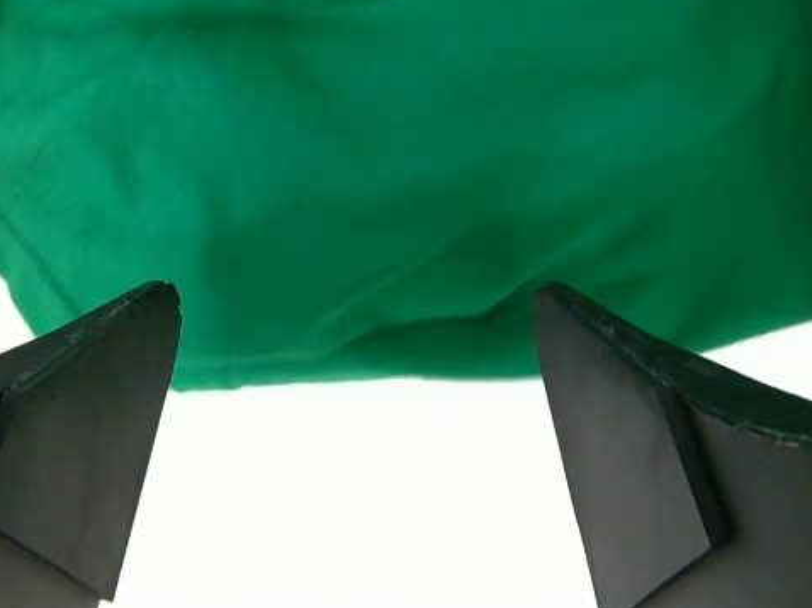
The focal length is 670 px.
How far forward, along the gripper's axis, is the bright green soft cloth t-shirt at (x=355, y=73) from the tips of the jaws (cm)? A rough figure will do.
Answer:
4cm.
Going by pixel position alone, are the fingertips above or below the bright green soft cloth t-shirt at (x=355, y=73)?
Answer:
Below.
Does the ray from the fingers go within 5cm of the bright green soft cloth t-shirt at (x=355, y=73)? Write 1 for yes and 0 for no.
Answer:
1
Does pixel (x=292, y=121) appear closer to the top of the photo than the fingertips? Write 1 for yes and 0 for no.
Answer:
1.
